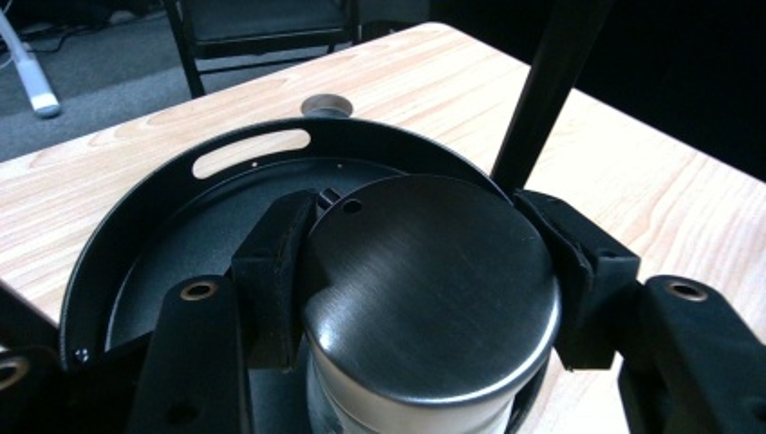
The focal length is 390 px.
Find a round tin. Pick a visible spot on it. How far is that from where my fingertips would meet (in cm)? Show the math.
Where the fingertips would meet: at (416, 243), depth ≈ 11.4 cm
Round tin: at (425, 299), depth ≈ 7.4 cm
Forward = object depth - fingertip depth = 7.4 - 11.4 = -4.0 cm
Right of the fingertips ≈ -0.2 cm
Down from the fingertips ≈ 0.8 cm
Straight-line distance = √(forward² + right² + down²) = √((-4.0)² + (-0.2)² + 0.8²) = 4.1 cm
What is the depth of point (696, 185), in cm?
34.0
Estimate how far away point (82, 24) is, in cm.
166.2
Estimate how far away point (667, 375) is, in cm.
5.9
